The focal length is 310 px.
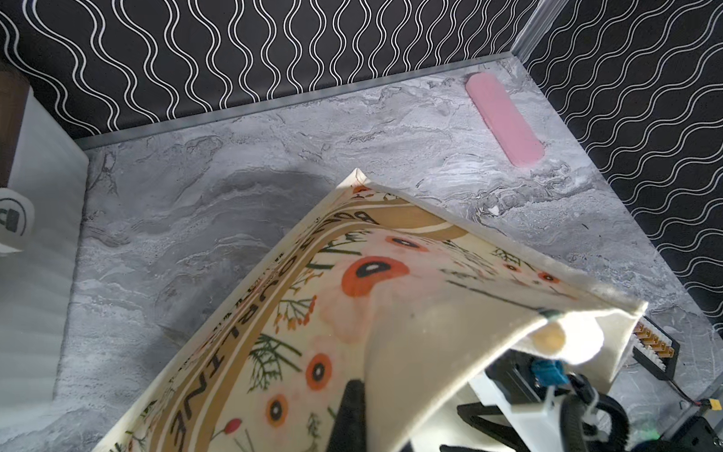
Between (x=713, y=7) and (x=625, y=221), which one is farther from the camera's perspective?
(x=625, y=221)

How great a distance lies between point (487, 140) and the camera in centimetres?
60.5

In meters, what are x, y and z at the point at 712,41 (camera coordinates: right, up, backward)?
(0.557, 0.273, -0.461)

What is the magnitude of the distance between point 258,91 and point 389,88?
0.815 feet

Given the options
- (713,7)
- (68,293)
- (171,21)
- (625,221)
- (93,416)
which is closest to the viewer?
(93,416)

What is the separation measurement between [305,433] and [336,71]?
22.95 inches

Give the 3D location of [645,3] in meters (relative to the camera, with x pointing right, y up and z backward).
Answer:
(0.507, 0.370, -0.524)

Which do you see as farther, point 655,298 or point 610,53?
point 610,53

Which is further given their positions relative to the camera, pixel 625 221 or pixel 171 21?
pixel 625 221

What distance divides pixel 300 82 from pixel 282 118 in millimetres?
81

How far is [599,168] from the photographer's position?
26.34 inches

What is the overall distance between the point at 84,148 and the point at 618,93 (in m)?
0.95

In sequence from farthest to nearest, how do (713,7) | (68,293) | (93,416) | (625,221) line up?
1. (625,221)
2. (713,7)
3. (68,293)
4. (93,416)

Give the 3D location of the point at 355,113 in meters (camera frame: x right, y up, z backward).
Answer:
(-0.010, 0.198, -0.572)

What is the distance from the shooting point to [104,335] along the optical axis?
14.82 inches

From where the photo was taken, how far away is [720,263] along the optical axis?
51.7cm

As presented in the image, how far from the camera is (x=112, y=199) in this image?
0.44 m

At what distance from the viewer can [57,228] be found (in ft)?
1.19

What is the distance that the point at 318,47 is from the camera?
0.53m

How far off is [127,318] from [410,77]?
627mm

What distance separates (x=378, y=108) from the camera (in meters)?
0.59

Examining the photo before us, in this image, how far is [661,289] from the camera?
54.0 cm

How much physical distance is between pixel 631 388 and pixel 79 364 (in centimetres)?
76.0
